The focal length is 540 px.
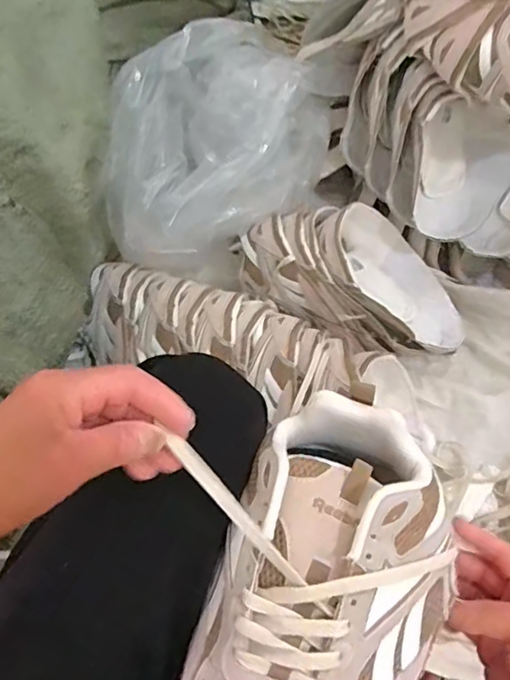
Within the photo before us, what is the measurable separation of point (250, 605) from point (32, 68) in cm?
46.2

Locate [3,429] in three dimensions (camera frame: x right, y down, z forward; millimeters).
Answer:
(-108, 38, 233)

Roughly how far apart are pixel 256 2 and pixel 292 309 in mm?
736

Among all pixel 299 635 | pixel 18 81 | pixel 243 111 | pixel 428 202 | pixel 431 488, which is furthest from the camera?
pixel 428 202

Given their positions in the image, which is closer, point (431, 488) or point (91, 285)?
point (431, 488)

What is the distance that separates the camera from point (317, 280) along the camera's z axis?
0.688m

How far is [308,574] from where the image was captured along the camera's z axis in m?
0.295

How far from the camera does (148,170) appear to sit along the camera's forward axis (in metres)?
0.637

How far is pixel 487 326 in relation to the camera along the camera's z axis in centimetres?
75.1

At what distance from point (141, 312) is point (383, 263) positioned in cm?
35.2

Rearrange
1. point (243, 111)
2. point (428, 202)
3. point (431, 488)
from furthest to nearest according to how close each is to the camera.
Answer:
point (428, 202)
point (243, 111)
point (431, 488)

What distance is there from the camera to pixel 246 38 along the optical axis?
81.9 cm

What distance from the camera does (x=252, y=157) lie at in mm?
632

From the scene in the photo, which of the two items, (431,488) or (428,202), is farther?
(428,202)

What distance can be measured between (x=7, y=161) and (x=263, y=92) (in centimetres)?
33.9

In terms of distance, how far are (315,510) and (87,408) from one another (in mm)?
141

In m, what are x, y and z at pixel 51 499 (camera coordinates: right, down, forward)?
(-0.088, 0.069, 0.233)

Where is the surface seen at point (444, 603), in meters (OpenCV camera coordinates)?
(0.112, 0.156, 0.321)

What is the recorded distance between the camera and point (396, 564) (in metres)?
0.296

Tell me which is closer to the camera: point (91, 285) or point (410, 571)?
point (410, 571)

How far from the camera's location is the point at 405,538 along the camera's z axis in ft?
0.997

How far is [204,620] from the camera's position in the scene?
1.045 feet

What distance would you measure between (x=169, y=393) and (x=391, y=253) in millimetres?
578
